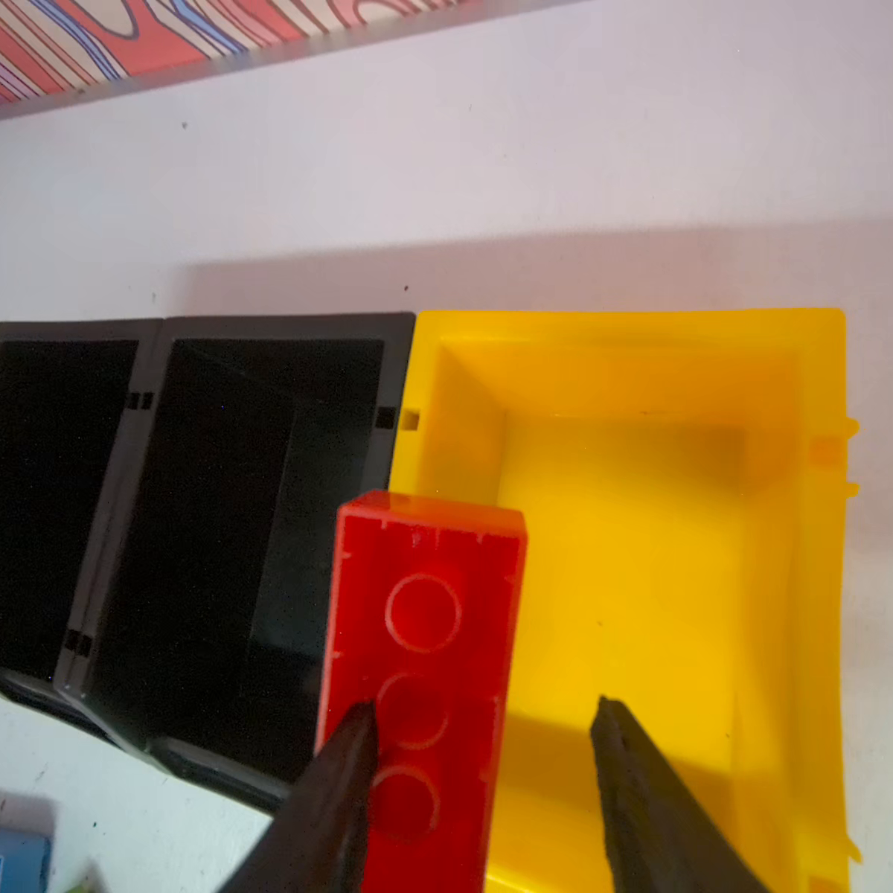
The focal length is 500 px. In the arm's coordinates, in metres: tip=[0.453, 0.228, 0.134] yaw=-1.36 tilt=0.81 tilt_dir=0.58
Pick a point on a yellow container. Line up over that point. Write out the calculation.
Yellow container: at (663, 432)
Where the gripper would land: (472, 730)
Offset right in the picture ≈ 0.041 m
Offset up in the picture ≈ 0.081 m
Picture right, in the arm's axes = (cos(yaw), sin(yaw)) = (cos(-1.36), sin(-1.36)) = (0.209, -0.978)
Picture up, in the arm's axes = (-sin(yaw), cos(yaw)) = (0.978, 0.209)
Move = offset right * picture right + offset up * picture up = 0.041 * (0.209, -0.978) + 0.081 * (0.978, 0.209) = (0.088, -0.023) m
Target = tip + move = (0.453, 0.228) + (0.088, -0.023) = (0.541, 0.205) m
Length of the move = sqrt(0.088^2 + (-0.023)^2) = 0.091 m
Lined up already (within 0.02 m)? 0.091 >= 0.02, so no
